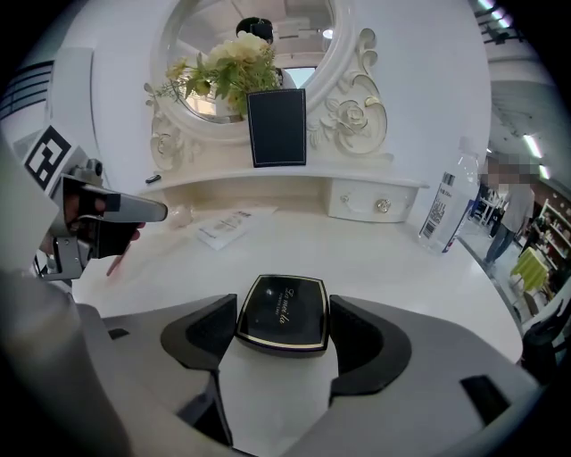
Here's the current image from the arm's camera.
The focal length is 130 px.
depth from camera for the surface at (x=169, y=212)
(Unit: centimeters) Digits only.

29.4

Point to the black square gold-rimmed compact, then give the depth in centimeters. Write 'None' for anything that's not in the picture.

(x=282, y=312), 8.9cm

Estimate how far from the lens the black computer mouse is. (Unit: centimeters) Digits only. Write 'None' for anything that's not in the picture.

None

